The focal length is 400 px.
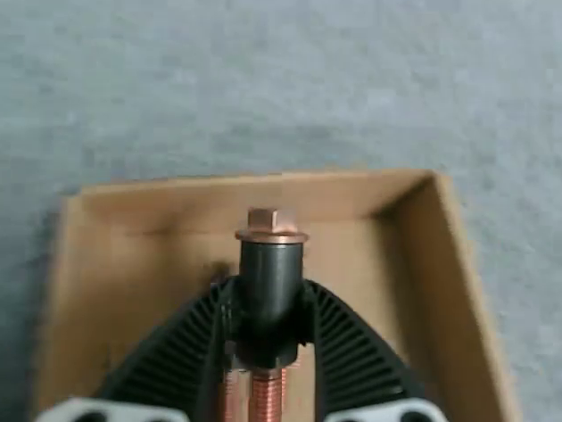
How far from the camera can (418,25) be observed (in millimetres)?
283

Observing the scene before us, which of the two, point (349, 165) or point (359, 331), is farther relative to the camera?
point (349, 165)

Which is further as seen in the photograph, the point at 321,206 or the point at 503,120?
the point at 503,120

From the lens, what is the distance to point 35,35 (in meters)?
0.25

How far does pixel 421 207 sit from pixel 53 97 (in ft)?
0.68

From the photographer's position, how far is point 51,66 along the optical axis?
0.791 ft

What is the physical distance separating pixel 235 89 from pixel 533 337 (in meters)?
0.21

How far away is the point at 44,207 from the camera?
202 mm

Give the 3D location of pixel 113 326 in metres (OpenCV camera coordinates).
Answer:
(-0.072, 0.050, 0.176)

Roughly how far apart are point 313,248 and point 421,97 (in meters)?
0.13

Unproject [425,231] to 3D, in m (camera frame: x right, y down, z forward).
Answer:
(0.068, 0.010, 0.186)

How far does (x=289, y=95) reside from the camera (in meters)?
0.24

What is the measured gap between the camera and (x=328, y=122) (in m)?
0.24

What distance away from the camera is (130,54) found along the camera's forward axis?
249 mm

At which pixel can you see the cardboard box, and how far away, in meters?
(251, 188), 0.173 meters

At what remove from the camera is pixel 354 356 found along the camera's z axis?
0.09m

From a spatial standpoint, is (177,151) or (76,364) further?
(177,151)

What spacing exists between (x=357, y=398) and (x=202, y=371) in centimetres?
3.3
